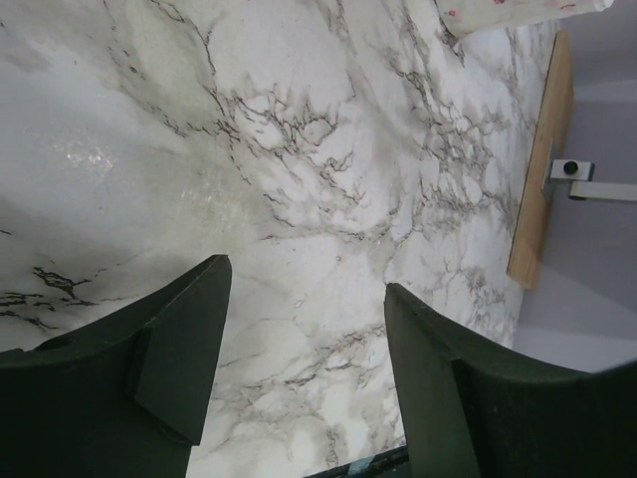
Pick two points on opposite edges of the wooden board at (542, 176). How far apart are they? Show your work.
True span ≈ 45.5 cm
Edges: (520, 283), (569, 48)
Apparent span = sqrt((569 - 520)^2 + (283 - 48)^2) = 240 px
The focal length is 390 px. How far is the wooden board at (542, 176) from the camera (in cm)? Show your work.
Distance = focal length * true span / apparent span = 390 * 45.5 / 240 = 73.9 cm
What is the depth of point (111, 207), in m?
0.143
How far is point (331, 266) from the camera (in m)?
0.256
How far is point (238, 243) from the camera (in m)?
0.192
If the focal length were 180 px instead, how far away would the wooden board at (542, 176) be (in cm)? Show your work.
Distance = focal length * true span / apparent span = 180 * 45.5 / 240 = 34.1 cm
